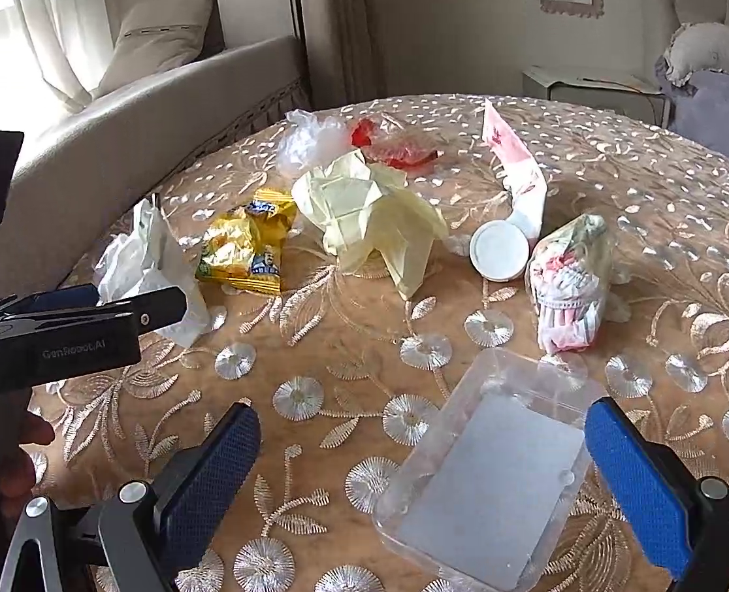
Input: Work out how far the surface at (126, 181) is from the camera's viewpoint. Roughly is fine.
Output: 42cm
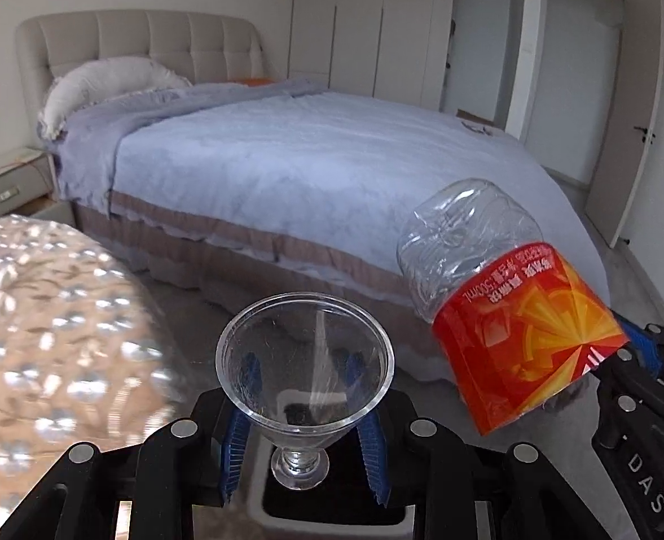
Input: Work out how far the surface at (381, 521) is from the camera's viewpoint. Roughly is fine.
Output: 34cm
